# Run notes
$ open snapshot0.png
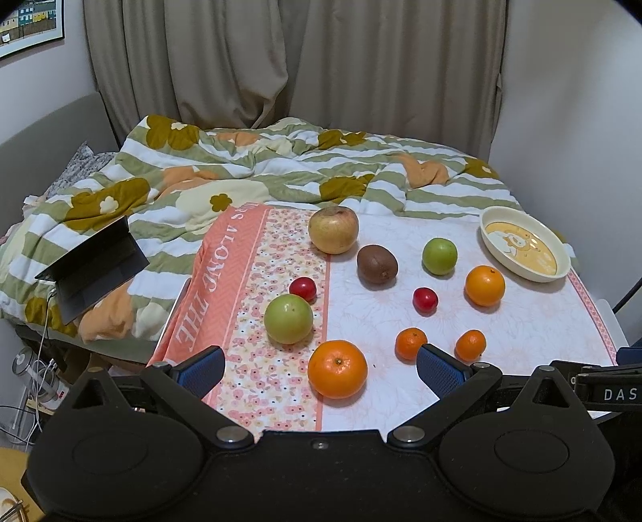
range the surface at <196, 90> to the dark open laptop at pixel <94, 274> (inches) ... 41.1
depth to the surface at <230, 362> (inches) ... 12.2
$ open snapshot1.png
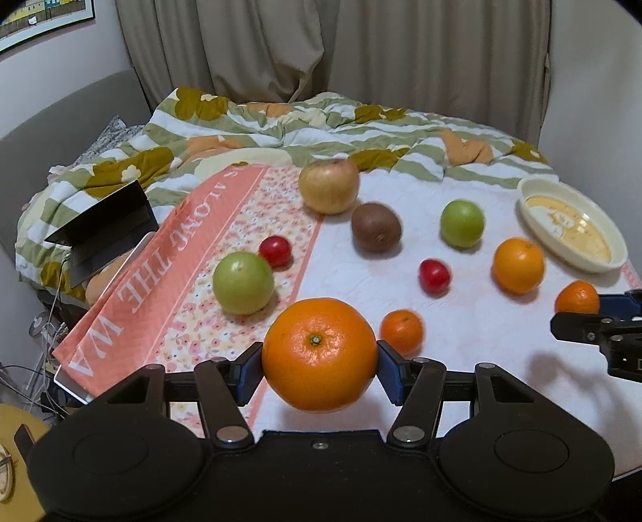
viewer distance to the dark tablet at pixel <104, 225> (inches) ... 26.1
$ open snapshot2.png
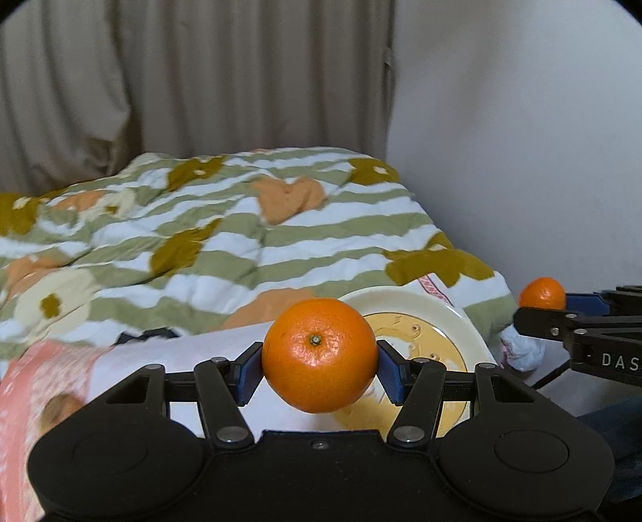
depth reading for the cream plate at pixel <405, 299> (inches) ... 13.6
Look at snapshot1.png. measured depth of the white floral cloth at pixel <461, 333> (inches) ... 9.3
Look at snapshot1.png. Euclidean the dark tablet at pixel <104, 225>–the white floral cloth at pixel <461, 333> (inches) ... 33.9
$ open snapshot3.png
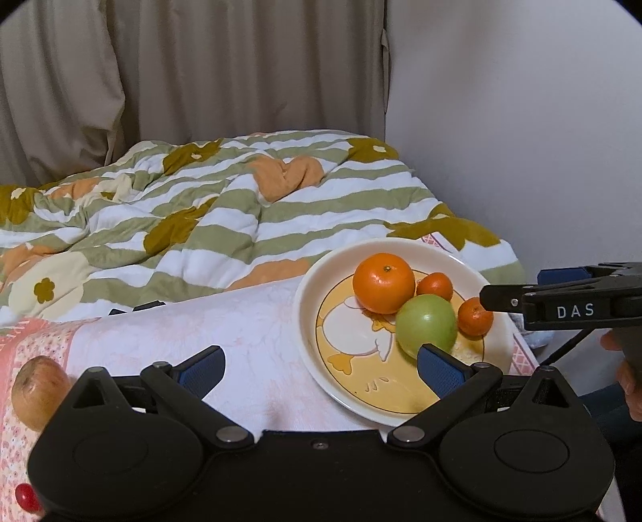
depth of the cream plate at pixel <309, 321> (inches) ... 10.2
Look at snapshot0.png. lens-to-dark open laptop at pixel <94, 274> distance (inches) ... 25.6
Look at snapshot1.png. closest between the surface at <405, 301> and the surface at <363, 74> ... surface at <405, 301>
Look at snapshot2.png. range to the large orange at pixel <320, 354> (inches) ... 4.9
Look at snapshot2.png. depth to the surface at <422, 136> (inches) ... 38.8
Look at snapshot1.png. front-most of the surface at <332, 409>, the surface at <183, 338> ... surface at <332, 409>
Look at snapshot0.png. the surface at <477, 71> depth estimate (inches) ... 43.9
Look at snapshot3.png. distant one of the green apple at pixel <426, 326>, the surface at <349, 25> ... surface at <349, 25>
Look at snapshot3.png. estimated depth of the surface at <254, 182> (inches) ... 28.7
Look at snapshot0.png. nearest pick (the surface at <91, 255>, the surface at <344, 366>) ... surface at <344, 366>
